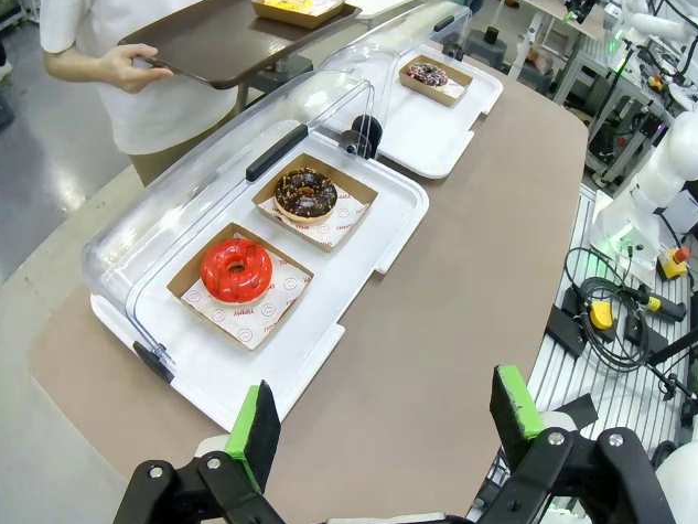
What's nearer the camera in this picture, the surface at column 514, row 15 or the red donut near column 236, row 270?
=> The red donut near column 236, row 270
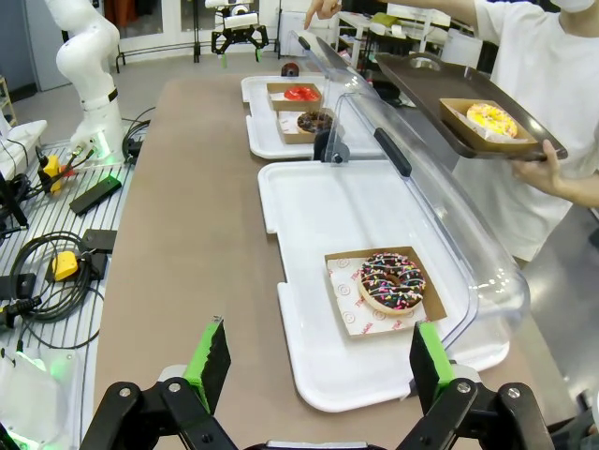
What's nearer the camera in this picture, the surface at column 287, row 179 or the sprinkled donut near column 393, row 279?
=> The sprinkled donut near column 393, row 279
